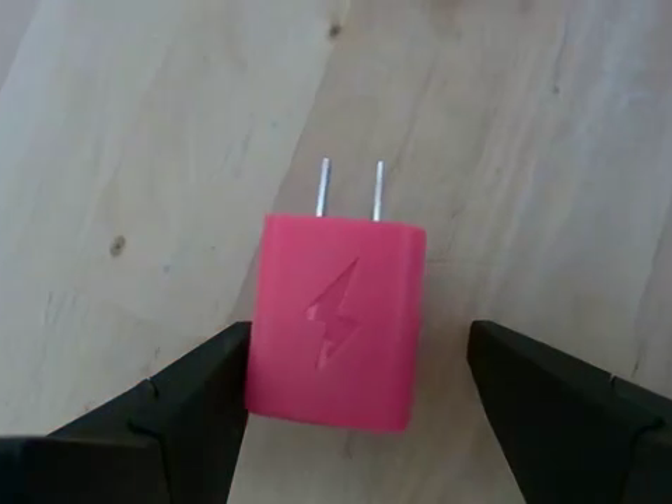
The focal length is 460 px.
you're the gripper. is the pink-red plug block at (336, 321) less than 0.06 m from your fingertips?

Yes.

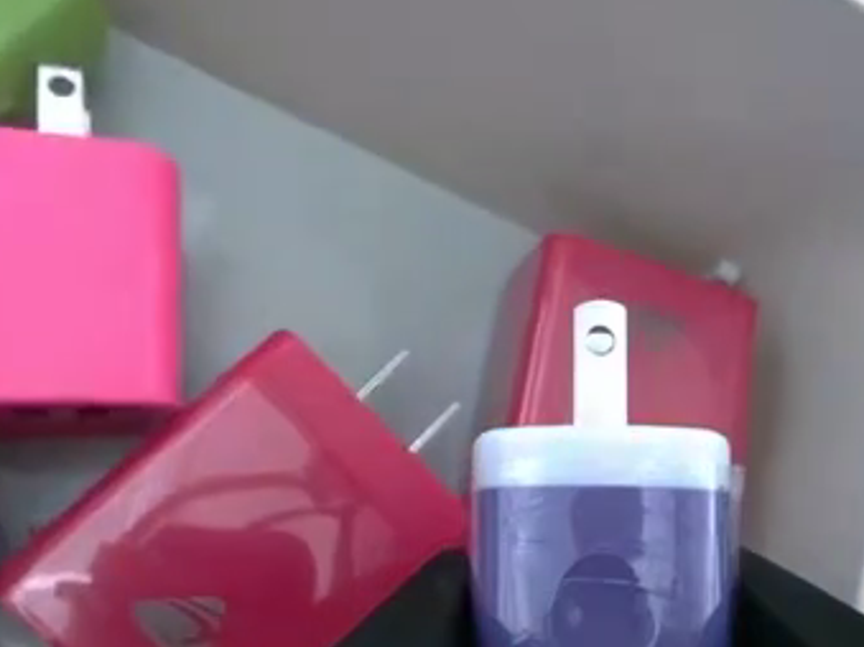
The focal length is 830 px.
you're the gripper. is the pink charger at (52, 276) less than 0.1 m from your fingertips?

Yes.

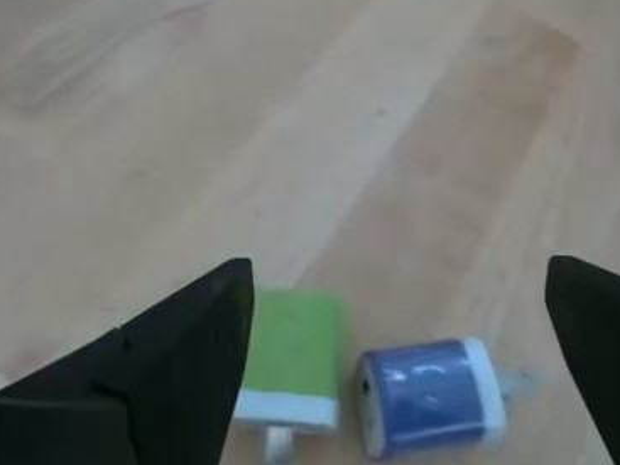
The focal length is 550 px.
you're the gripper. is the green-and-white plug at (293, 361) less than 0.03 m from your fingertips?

No.

